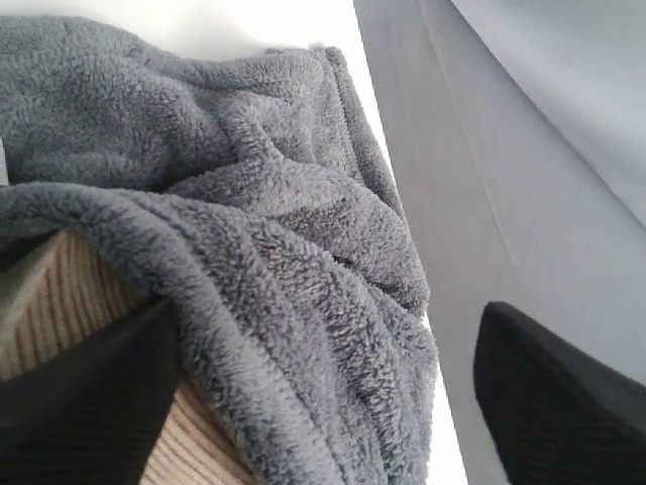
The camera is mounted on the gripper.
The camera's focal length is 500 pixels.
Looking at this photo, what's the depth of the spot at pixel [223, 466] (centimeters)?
approx. 12.5 centimeters
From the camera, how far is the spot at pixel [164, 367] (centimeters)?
approx. 9.7 centimeters
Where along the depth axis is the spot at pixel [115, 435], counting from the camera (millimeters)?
approx. 77 millimeters
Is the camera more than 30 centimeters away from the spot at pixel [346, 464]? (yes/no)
no
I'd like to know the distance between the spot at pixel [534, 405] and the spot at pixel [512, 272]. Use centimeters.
approx. 70.3 centimeters
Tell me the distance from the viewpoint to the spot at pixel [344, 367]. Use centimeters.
approx. 16.3 centimeters
